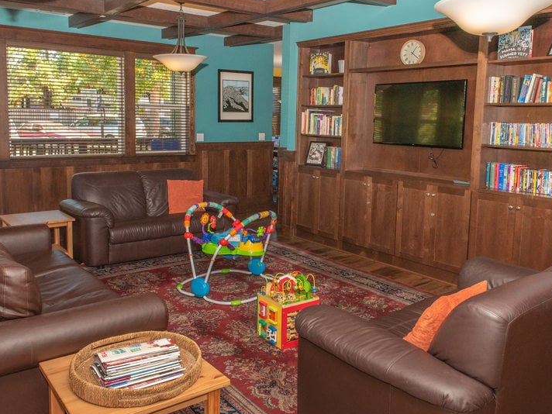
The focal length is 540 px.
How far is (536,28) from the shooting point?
15.1 feet

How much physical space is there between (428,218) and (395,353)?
3291 mm

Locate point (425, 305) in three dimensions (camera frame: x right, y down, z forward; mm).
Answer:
(866, 569, 3179)

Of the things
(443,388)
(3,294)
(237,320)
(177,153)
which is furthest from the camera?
(177,153)

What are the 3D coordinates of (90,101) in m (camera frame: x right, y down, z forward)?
(-2.39, -1.36, 6.94)

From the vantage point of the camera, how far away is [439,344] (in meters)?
2.08

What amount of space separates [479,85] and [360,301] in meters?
2.14

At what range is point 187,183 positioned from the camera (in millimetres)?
6125

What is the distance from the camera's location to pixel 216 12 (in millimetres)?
6567

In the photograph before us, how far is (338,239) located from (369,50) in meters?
2.15

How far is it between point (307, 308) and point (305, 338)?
0.53 feet

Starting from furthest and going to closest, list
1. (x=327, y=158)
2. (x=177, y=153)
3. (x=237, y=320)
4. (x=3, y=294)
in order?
1. (x=177, y=153)
2. (x=327, y=158)
3. (x=237, y=320)
4. (x=3, y=294)

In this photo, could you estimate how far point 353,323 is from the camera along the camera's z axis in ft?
7.82

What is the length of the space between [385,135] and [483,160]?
1330mm

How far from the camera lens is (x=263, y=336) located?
3724mm

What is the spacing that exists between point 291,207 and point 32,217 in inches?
119

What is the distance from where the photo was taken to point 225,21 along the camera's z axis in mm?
6434

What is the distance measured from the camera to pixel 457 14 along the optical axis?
2.80 m

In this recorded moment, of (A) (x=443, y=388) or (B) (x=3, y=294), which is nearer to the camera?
(A) (x=443, y=388)

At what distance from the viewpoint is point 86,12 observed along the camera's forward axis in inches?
226

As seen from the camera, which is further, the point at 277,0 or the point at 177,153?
the point at 177,153

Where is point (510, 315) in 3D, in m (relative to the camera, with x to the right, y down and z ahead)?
(0.81, 0.38, 1.90)

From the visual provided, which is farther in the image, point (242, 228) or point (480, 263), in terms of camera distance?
point (242, 228)
